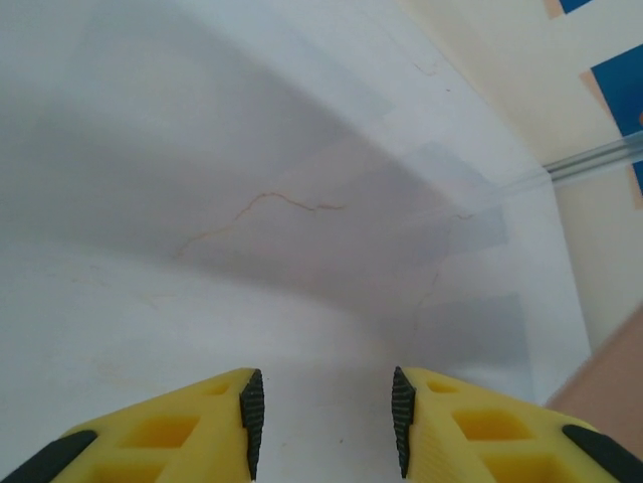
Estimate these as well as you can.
Q: What's the front-to-back distance from the surface at 543,335 to the surface at 603,267, relative to the camera? Say it as you would aloud.
A: twenty-four centimetres
Q: Which one is more in the foreground, the surface at 578,27 or the surface at 538,401?
A: the surface at 538,401
Q: From the surface at 585,142, how far is the surface at 578,27? Say it as you would aloud.
A: thirty-one centimetres
Q: I want to know how far the surface at 543,335 is from the surface at 538,401. Say it as you would aloud.
A: ten centimetres
Q: Measure the straight-line distance from the surface at 588,249 to the surface at 603,267. Say it as you would aloud.
A: four centimetres
